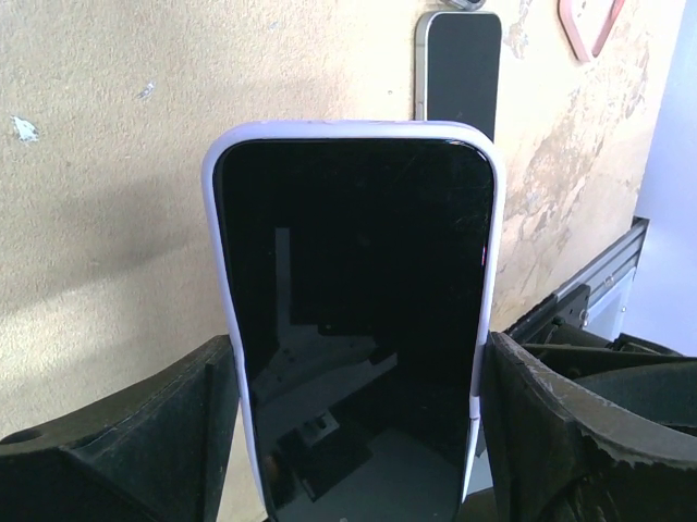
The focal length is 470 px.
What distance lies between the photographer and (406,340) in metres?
0.134

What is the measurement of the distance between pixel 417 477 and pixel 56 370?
5.16 inches

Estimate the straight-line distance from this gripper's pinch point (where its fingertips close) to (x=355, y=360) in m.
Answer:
0.011

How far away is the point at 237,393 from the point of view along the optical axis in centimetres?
13.6

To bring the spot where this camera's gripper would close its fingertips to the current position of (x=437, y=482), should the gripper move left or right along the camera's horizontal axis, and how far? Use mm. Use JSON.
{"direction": "right", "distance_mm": 25}

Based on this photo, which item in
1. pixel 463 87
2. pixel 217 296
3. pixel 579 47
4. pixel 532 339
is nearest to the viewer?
pixel 217 296

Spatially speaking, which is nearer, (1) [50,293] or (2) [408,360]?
(2) [408,360]

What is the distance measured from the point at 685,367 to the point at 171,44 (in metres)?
0.205

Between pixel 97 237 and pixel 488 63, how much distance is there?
222 mm

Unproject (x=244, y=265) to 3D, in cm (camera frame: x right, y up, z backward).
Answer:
(-2.7, -0.1, -12.7)

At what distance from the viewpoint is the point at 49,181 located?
151 mm

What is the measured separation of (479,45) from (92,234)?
21.5 centimetres

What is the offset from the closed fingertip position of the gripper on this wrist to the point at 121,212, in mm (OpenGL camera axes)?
(-83, 43, -20)

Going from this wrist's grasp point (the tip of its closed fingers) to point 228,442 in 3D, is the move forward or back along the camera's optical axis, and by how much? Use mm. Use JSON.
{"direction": "back", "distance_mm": 22}

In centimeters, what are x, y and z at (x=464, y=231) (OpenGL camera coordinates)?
(3.0, 0.8, -12.0)

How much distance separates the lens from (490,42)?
263mm

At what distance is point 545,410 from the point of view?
0.276 feet

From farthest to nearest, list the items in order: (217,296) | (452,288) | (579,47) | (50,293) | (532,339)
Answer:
1. (532,339)
2. (579,47)
3. (217,296)
4. (50,293)
5. (452,288)

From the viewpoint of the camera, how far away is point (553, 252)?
445 millimetres

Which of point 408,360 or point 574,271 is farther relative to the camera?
point 574,271

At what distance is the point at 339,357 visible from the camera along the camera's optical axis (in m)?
0.138

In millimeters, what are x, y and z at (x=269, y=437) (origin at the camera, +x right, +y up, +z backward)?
(-25, -57, -154)

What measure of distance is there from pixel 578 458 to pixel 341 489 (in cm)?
11.1

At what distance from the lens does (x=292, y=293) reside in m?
0.130

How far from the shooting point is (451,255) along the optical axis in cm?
12.3

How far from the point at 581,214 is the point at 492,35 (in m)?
0.267

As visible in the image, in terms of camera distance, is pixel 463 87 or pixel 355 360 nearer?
pixel 355 360
